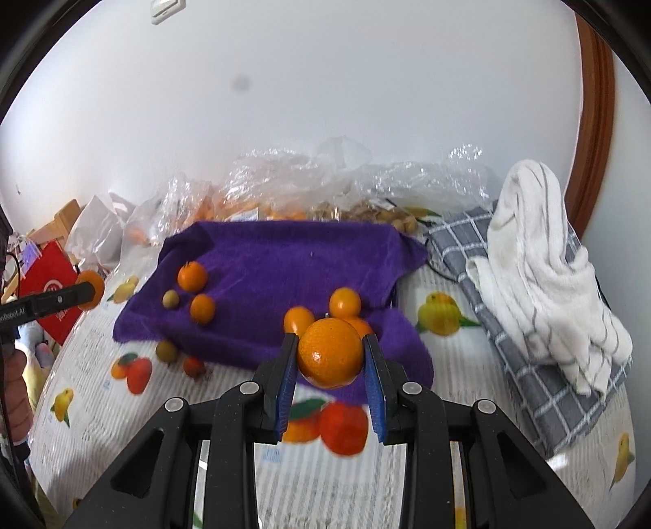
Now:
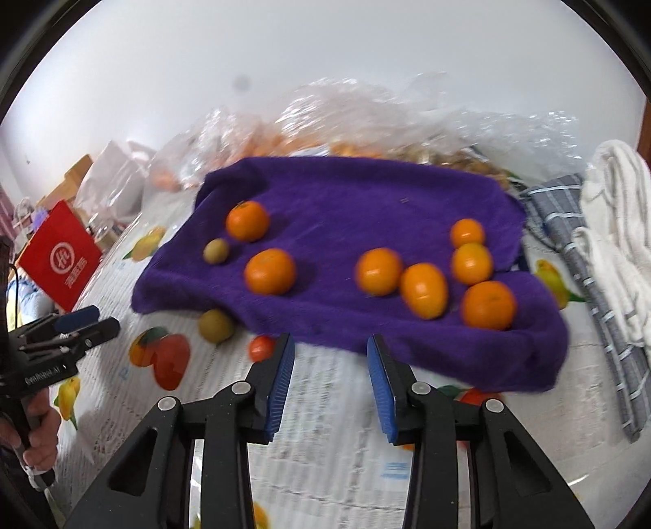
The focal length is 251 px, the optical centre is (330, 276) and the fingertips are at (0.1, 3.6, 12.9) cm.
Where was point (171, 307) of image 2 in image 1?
[140, 338]
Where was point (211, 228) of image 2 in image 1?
[168, 281]
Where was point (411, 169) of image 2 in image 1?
[320, 227]
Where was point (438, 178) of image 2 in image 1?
[342, 231]
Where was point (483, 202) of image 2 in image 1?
[380, 247]
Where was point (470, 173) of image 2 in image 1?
[372, 223]
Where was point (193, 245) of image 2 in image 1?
[156, 294]
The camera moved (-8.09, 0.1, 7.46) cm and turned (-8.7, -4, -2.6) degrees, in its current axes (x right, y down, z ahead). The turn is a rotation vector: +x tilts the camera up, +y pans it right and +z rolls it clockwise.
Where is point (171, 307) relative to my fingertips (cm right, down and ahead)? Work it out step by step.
In image 1: (140, 338)
Lens distortion: too large to triangulate
Depth by eye: about 20.5 cm
Right of the camera: about -15.2 cm
Down from the camera: about 2.9 cm
From the fingertips = (right, down, depth) - fingertips = (-15.2, 2.9, 20.5) - (0.1, 3.6, 12.9) = (-15.3, -0.7, 7.6) cm
Is that point where the fingertips would close? no
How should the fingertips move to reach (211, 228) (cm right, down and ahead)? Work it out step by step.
In image 1: (168, 281)
Lens distortion: too large to triangulate
Depth by eye: about 24.8 cm
Right of the camera: about -13.0 cm
Down from the camera: about -5.2 cm
From the fingertips = (right, down, depth) - fingertips = (-13.0, -5.2, 24.8) - (0.1, 3.6, 12.9) = (-13.1, -8.8, 11.9) cm
Is that point where the fingertips would close? no
